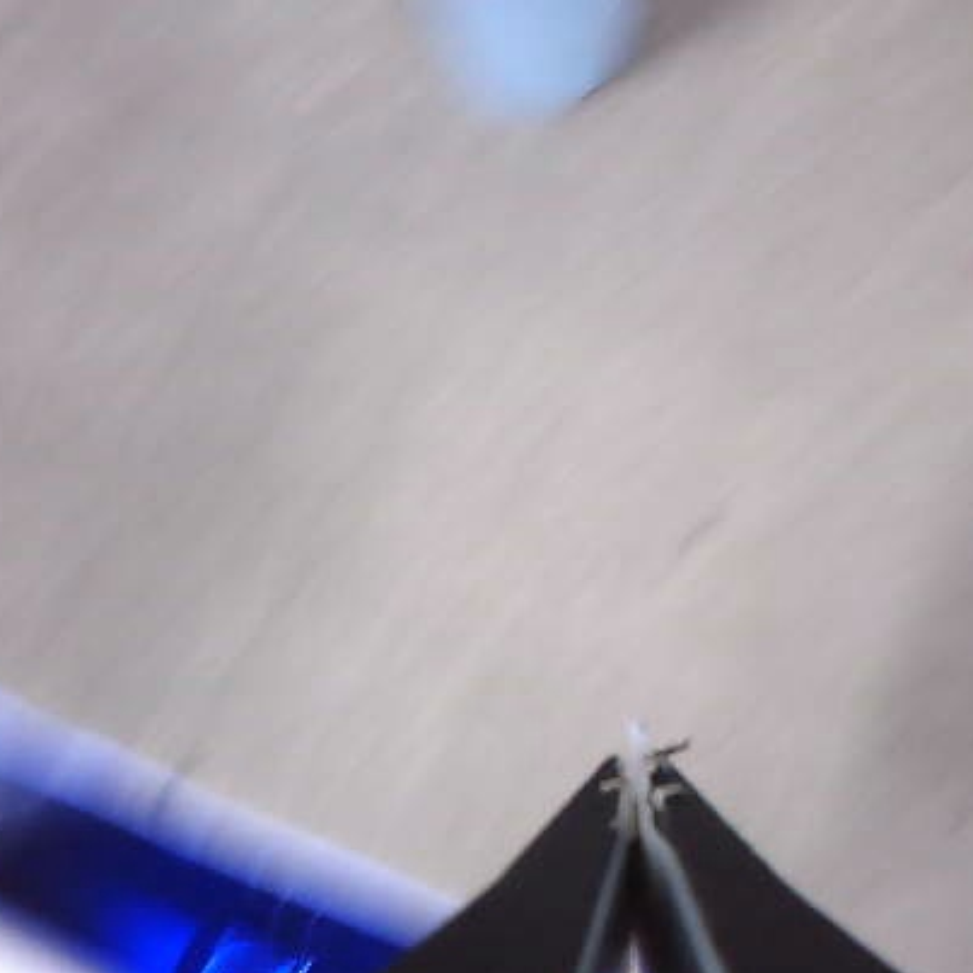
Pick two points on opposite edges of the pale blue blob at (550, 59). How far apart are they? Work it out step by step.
Real size: about 6.3 cm
Edge pixels: (440, 59), (628, 59)
Size in pixels = 628 - 440 = 188 px
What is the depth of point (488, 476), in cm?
33.3
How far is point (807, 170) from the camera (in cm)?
36.2
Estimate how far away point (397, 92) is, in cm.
36.2
